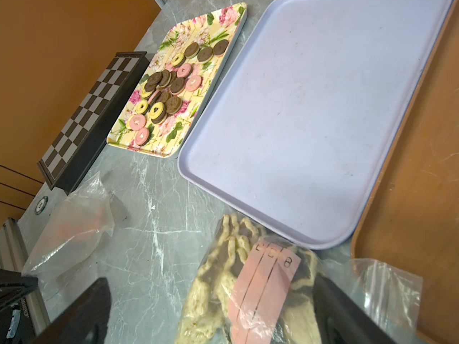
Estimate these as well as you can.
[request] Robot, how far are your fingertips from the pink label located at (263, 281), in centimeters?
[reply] 10.1 cm
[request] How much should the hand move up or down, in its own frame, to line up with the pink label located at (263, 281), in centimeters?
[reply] 7.3 cm down
